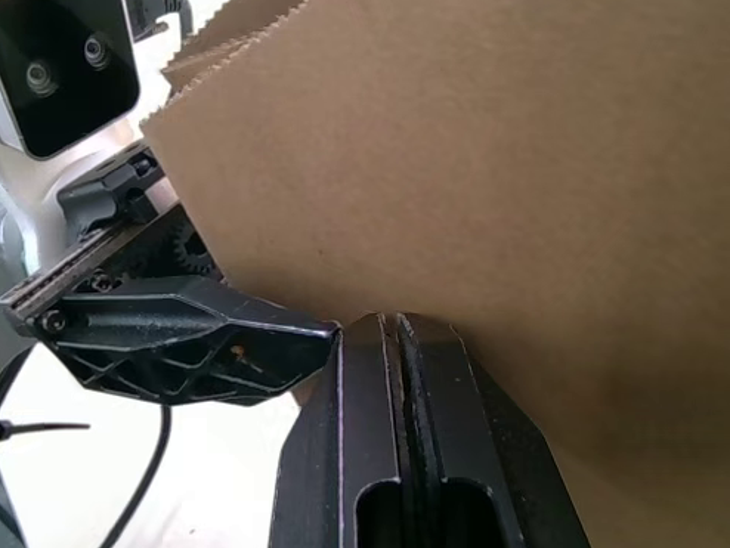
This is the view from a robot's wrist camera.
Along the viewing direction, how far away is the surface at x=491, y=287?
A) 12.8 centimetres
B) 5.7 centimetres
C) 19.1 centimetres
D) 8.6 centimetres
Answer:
D)
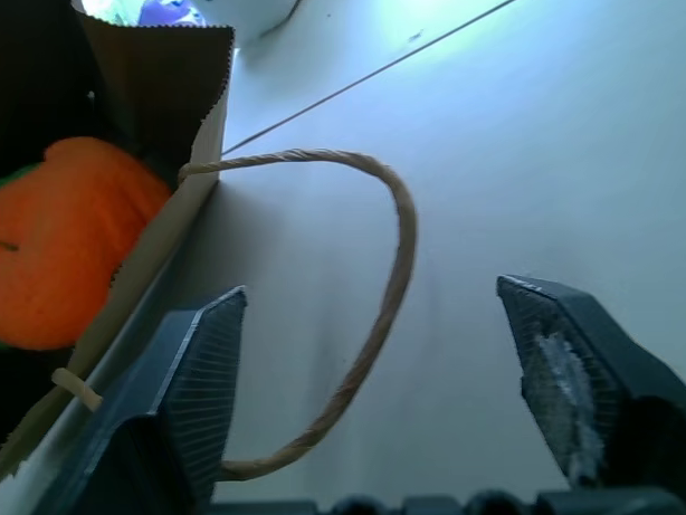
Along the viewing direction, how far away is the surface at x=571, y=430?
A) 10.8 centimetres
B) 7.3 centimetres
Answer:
B)
